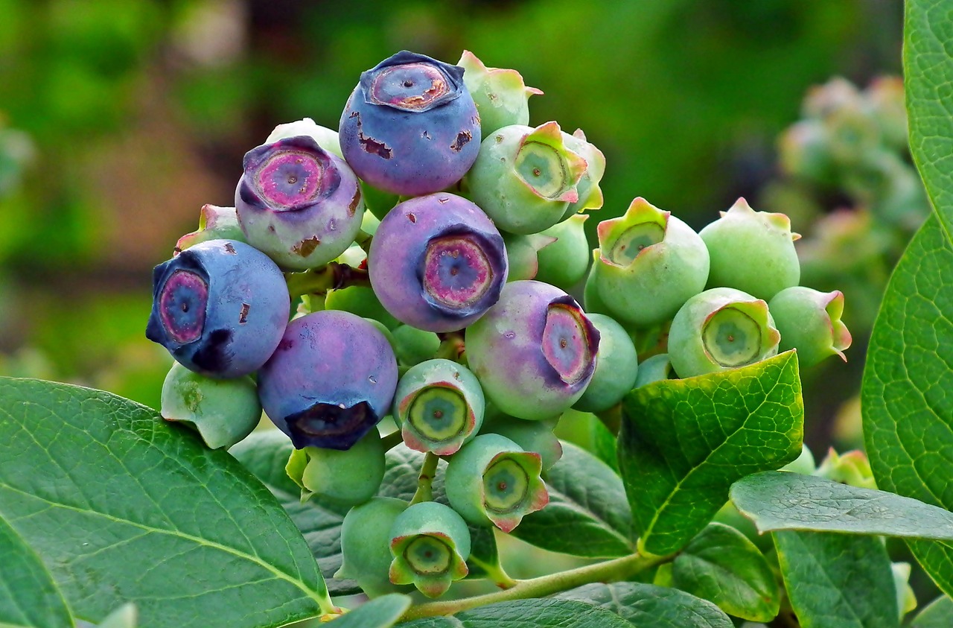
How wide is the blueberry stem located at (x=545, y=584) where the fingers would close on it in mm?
2 mm
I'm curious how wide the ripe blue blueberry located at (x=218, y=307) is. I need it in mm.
14 mm
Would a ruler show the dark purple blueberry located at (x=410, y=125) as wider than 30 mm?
No
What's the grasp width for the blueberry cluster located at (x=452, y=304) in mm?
73 mm
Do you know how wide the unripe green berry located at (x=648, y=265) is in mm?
12 mm
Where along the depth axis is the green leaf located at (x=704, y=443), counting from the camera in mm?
171 mm
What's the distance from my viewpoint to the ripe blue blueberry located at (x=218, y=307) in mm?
159 mm
